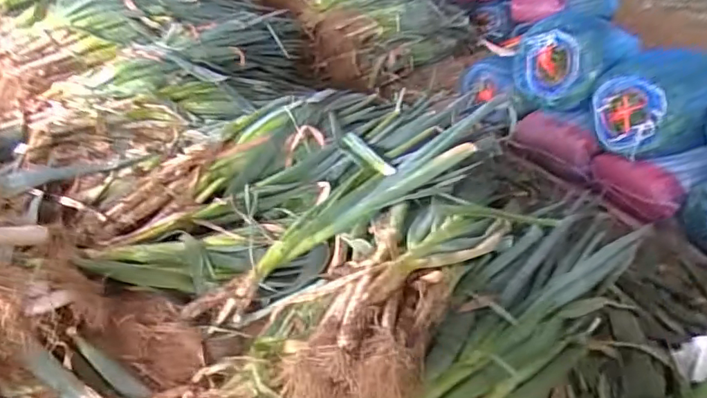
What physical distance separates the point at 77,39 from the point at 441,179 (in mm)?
1315

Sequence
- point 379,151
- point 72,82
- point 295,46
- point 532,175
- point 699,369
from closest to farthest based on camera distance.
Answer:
point 699,369 → point 379,151 → point 72,82 → point 532,175 → point 295,46

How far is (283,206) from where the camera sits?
1.12 m

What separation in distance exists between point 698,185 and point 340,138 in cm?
104.3

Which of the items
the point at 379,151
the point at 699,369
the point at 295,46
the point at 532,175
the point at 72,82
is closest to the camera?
the point at 699,369

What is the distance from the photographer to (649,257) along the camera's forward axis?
1.46 metres

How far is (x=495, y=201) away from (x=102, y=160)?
95.5 centimetres

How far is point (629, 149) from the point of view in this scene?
1.55 meters

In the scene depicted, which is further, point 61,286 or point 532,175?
point 532,175

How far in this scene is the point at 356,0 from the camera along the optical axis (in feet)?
7.47

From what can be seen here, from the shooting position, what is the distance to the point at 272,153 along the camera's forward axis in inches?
48.05

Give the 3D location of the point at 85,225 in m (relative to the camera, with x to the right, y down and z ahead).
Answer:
(-0.575, 0.057, 1.048)

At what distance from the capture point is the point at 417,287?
2.716 feet

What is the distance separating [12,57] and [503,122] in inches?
62.73

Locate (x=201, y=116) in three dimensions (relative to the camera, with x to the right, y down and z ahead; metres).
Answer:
(-0.428, -0.232, 1.397)

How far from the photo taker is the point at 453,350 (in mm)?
819

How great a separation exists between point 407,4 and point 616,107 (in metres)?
1.12

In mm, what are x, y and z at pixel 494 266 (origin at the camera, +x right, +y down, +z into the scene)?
(255, 122, 971)

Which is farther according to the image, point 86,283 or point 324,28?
point 324,28

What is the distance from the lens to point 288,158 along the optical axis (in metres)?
1.22

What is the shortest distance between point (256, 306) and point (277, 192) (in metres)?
0.27

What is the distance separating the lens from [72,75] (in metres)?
1.48

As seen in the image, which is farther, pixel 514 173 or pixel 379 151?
pixel 514 173
